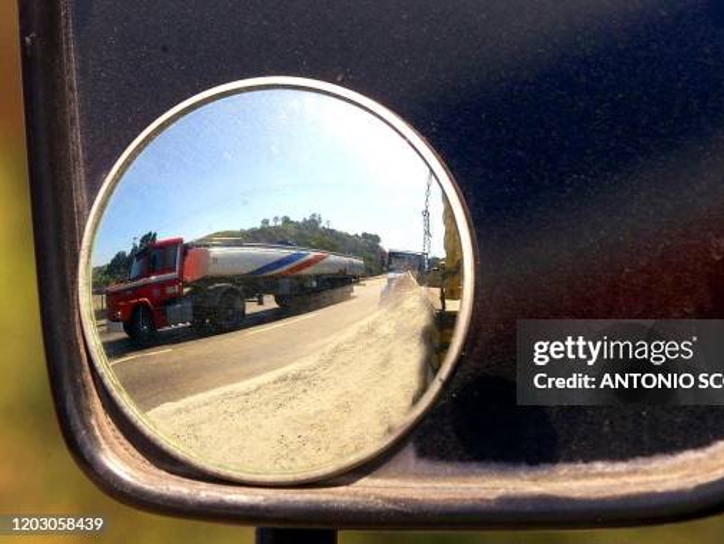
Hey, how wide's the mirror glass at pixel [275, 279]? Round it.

It measures about 0.09 metres.

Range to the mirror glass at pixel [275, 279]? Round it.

About 0.33 metres from the camera.

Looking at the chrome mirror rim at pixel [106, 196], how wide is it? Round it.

About 0.09 metres across.

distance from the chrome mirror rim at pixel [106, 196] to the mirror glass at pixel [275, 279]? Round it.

Around 0.05 metres, point to point.

